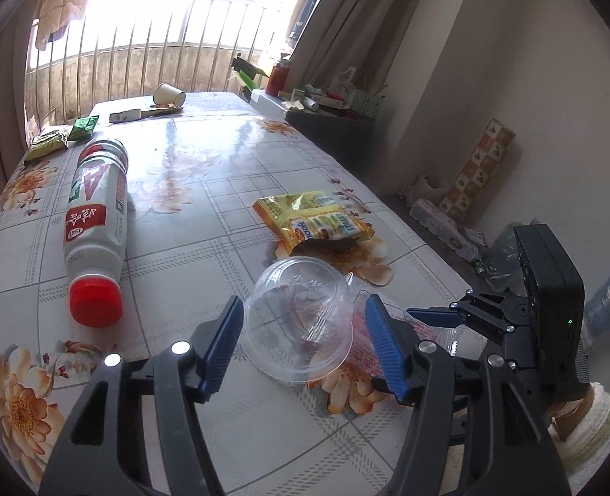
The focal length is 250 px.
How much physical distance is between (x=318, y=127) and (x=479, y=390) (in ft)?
3.595

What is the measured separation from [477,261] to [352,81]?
1253 millimetres

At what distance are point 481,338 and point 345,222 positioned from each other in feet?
0.722

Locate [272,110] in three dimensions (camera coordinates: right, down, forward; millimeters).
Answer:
(-138, -579, 926)

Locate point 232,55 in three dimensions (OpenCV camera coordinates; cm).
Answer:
(-62.0, -161.6, 155.1)

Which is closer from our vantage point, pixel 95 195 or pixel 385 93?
pixel 95 195

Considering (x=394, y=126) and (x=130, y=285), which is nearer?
(x=130, y=285)

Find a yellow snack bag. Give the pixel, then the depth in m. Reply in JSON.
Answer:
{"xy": [315, 220], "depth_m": 0.250}

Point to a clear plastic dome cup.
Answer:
(299, 319)

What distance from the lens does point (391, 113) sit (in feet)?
3.875

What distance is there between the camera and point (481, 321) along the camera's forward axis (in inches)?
6.41

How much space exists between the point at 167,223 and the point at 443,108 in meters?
1.550

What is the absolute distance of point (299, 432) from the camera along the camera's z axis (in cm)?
12.9

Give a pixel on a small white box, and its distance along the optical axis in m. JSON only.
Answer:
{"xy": [125, 116], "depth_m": 0.374}

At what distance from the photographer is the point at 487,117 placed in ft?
3.758

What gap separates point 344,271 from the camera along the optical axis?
0.802 ft

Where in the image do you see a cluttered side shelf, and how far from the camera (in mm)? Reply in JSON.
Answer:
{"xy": [324, 103], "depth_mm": 1029}

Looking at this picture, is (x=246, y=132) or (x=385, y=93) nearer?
(x=246, y=132)

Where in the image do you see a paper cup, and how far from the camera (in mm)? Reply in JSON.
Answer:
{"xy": [168, 94], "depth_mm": 528}

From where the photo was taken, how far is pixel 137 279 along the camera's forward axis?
16.8cm

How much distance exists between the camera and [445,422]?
4.2cm

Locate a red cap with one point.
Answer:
[96, 302]

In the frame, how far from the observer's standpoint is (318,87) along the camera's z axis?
45.23 inches
